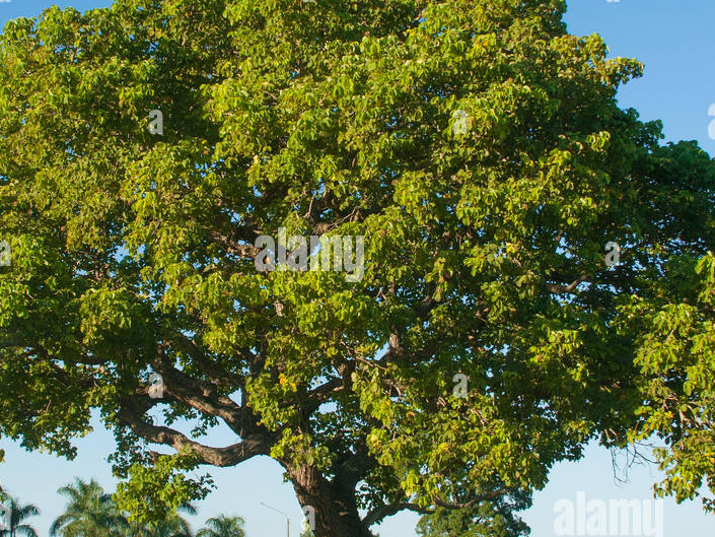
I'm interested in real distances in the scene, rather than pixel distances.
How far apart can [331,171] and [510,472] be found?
592 cm

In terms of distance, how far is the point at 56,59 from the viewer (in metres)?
21.7

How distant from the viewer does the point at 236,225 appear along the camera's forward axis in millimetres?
20857

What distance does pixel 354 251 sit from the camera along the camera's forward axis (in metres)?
17.8

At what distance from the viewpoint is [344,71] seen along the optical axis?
18895mm

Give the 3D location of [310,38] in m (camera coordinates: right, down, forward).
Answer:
(-0.93, -4.53, 21.07)

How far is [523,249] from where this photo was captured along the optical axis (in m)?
18.4

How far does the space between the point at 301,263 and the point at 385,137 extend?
9.41 ft

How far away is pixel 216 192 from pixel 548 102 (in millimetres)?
6128

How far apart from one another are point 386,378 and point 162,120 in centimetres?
698

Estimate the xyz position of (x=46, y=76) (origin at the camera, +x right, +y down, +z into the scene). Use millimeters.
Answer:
(-6259, -3854, 21231)

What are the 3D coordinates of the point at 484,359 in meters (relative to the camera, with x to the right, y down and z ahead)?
(2.25, 1.62, 18.95)

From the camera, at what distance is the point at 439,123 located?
19021mm

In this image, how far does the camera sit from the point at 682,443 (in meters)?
18.3

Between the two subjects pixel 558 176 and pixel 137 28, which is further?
pixel 137 28

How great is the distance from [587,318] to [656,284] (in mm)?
1734

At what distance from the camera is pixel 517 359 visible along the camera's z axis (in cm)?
1867

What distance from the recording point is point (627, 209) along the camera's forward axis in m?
20.3

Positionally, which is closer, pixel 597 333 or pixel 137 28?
pixel 597 333

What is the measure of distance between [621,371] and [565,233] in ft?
8.80
